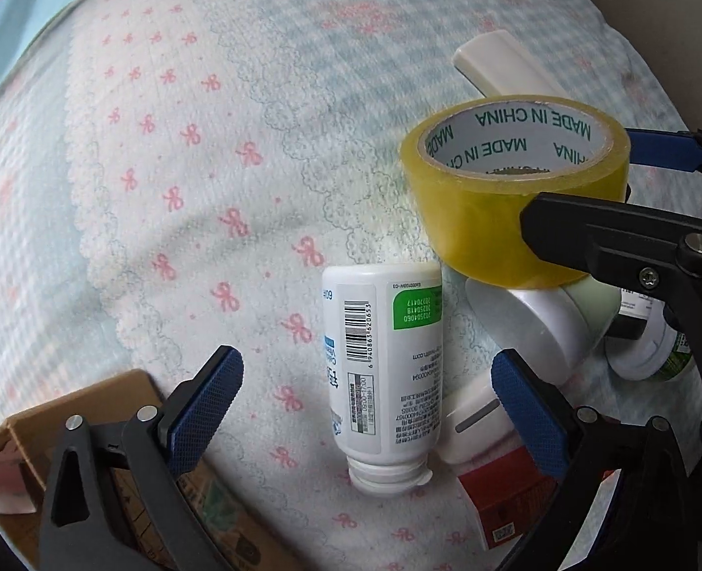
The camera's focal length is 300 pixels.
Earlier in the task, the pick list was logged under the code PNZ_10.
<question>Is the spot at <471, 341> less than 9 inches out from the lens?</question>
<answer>yes</answer>
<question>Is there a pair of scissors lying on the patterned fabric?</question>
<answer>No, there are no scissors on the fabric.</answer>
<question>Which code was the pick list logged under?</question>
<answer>PNZ_10</answer>
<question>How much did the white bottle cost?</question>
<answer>Can't tell from the photo.</answer>
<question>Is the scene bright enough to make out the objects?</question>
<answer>Yes, the scene is lit well enough to see the objects clearly.</answer>
